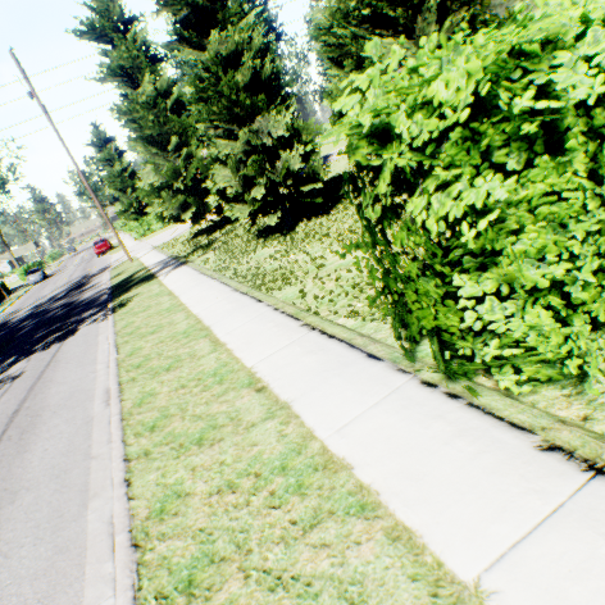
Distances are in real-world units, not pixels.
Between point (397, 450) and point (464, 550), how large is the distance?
0.98 metres

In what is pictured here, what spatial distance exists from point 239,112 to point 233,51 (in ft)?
5.02

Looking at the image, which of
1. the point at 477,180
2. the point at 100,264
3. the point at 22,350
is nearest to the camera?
the point at 477,180

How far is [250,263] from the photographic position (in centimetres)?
1233

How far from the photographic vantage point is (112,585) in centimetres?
337

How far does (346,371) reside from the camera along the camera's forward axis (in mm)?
4827

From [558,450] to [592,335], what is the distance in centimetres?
99

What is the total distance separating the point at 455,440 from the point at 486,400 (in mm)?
508

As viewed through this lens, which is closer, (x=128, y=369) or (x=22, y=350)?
(x=128, y=369)

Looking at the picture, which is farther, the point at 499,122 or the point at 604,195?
the point at 499,122

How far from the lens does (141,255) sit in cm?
2626

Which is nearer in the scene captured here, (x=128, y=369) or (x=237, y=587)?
(x=237, y=587)

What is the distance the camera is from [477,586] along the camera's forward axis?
2.31 meters

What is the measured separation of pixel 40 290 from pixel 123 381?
1383 inches

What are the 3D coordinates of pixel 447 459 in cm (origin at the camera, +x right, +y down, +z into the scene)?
(111, 122, 317)

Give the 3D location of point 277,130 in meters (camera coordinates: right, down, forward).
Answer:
(-0.78, -5.06, 12.30)

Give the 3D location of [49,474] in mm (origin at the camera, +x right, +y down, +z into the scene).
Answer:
(-3552, 2419, 5477)

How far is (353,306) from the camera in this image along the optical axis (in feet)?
21.8

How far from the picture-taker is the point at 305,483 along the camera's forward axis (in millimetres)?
3460

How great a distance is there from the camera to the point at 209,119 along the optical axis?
13.0m

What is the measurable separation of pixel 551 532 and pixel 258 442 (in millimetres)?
2623

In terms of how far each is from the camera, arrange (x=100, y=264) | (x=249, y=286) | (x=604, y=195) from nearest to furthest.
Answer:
(x=604, y=195) → (x=249, y=286) → (x=100, y=264)

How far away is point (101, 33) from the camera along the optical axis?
18.6m
